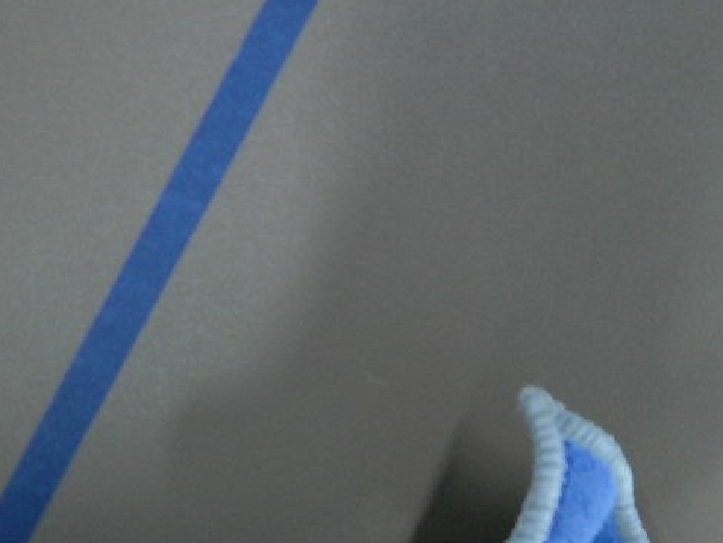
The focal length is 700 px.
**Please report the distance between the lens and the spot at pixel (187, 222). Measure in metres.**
Close to 0.159 m.

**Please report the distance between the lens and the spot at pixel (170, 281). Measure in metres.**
Close to 0.160 m.

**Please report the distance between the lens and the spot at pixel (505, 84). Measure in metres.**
Close to 0.163 m.

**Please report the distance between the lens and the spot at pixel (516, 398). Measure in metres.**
Close to 0.171 m.

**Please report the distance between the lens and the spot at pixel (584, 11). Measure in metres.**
Close to 0.162 m.

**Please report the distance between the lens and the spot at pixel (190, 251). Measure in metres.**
Close to 0.160 m.

